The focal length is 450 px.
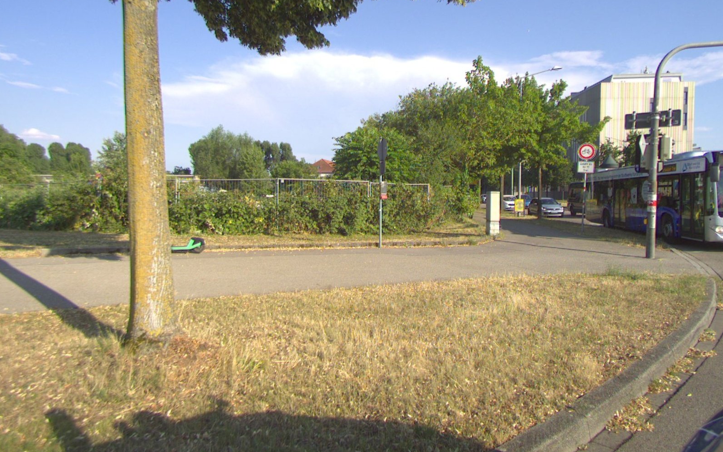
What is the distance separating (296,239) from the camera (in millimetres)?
12986

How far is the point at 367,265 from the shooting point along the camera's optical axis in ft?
28.7

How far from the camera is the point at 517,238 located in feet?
49.0

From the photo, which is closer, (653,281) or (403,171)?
(653,281)

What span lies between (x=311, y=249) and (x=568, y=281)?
5494mm

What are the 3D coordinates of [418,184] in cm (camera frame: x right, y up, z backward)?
(256, 181, -2047)

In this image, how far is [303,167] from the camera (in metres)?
79.2

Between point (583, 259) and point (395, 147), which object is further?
point (395, 147)

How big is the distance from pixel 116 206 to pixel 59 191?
403 centimetres

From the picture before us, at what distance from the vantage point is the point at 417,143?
774 inches

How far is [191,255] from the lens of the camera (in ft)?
30.1

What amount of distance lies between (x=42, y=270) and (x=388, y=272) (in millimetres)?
5748

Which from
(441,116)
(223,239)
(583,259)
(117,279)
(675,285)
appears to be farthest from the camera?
(441,116)

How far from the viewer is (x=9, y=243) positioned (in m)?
10.2

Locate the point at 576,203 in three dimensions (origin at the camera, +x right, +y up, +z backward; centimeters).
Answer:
(1670, 170, -3558)

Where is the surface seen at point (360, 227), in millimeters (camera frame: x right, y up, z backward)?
(-59, -36, -16471)

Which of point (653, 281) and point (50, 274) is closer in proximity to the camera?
point (50, 274)

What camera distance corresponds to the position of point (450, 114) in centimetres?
2402

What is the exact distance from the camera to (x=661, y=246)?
1415 cm

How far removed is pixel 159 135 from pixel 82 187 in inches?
611

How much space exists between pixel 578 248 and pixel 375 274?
797 centimetres

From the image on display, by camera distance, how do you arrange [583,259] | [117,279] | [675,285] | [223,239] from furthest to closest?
[223,239] > [583,259] > [675,285] > [117,279]

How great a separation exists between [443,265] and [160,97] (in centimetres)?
662
